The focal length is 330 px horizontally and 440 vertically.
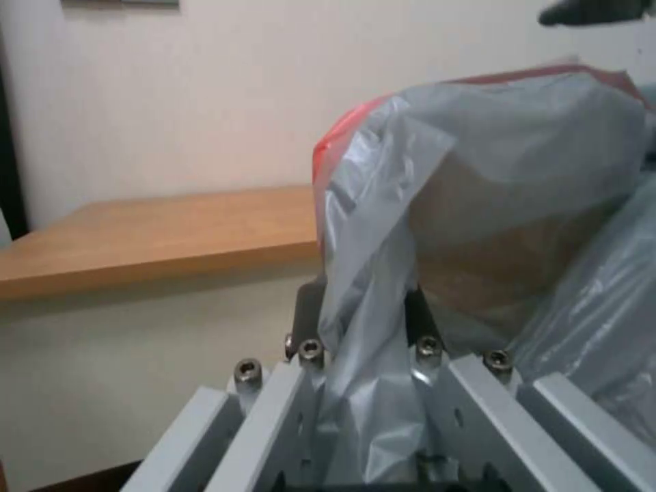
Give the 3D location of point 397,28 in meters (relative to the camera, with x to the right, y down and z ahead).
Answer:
(0.140, -0.330, 0.657)

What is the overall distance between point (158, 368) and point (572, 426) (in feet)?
1.170

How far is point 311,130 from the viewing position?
0.649 meters

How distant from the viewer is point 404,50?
67.0 cm

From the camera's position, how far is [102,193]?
0.559 metres

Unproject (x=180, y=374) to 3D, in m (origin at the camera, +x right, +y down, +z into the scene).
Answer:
(-0.153, 0.098, 0.346)

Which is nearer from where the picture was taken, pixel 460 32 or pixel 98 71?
pixel 98 71

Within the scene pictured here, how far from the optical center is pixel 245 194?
58.9 centimetres

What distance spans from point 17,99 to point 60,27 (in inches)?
4.14

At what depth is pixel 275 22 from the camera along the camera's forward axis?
0.587 meters

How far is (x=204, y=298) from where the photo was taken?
33.6 cm

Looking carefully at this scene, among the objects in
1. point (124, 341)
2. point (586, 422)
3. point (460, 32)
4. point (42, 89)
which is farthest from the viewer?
point (460, 32)

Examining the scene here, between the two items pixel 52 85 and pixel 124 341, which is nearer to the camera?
pixel 124 341

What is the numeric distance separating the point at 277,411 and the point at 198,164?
58.1 centimetres

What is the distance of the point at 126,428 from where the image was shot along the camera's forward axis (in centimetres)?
34.3

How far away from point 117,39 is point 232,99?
185mm

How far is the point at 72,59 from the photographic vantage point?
506mm

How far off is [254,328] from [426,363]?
0.283m

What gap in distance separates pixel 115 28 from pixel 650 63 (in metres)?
1.069

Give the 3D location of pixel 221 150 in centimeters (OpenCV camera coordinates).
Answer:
(-19.3, -13.5, 60.4)

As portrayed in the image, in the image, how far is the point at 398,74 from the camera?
678 millimetres

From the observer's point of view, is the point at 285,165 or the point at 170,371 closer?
the point at 170,371

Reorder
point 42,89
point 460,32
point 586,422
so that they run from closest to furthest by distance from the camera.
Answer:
point 586,422
point 42,89
point 460,32
